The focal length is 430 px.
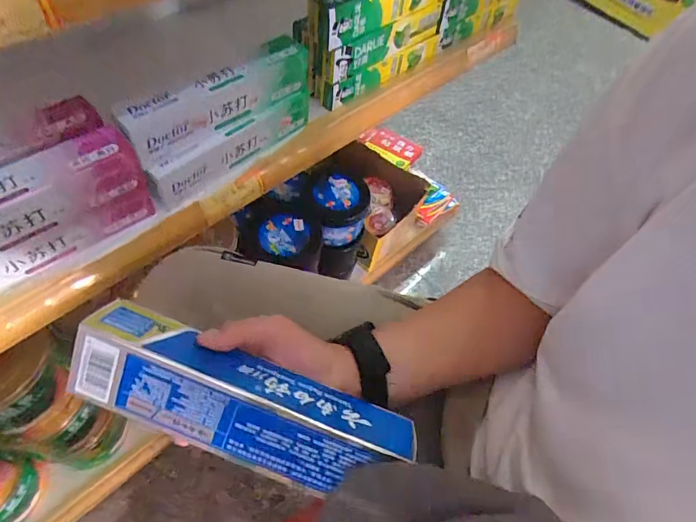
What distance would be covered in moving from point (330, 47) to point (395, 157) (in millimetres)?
690

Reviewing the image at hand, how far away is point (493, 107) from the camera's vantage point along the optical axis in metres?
1.683

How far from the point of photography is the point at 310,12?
0.517 meters

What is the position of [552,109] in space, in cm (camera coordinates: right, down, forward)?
(82.5, -61.1, 173.9)

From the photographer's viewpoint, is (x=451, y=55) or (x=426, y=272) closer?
(x=451, y=55)

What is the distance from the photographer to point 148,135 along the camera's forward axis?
0.433 m

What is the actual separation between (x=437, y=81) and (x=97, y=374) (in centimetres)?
67.9

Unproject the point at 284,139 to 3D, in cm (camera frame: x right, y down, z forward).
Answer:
(-8.4, -16.1, 57.3)

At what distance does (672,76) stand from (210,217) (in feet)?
1.487

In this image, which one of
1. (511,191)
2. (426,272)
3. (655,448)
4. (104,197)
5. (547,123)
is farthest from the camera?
(547,123)

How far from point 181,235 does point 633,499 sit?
482 mm

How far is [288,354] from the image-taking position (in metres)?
0.319

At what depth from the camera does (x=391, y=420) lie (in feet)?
1.005

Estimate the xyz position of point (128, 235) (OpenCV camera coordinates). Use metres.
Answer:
(-0.244, -0.029, 0.480)

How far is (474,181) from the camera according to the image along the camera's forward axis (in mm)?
1439

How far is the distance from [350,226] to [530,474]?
0.567 metres

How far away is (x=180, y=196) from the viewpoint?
49.0 cm

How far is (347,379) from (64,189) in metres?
0.297

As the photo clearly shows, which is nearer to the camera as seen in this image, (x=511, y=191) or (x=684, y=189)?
(x=684, y=189)

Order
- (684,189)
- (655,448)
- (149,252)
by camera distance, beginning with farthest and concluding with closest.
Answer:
1. (149,252)
2. (655,448)
3. (684,189)

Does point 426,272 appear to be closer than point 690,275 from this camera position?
No

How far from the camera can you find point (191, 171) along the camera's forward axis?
48.8 cm

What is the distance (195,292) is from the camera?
16.93 inches
